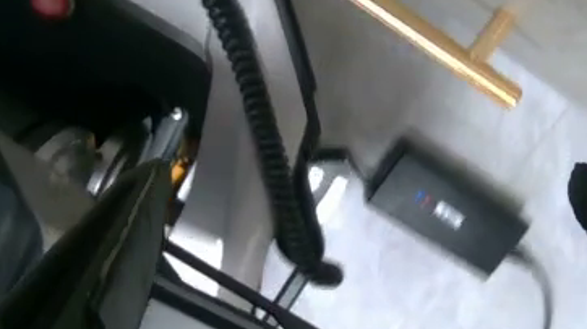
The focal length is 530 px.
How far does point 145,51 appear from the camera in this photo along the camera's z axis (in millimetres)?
446

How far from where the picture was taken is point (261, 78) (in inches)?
16.75

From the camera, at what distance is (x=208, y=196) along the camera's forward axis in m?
0.472

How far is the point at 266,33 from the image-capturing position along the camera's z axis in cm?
42.4

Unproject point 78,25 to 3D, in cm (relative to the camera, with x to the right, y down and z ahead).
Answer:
(-17.2, -11.2, 44.5)

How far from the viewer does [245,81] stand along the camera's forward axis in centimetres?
42.4

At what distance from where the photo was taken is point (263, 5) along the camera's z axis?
1.376 ft

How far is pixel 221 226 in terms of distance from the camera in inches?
18.94

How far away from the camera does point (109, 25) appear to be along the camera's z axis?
44.2 cm

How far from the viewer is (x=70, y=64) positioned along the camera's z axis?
461 mm
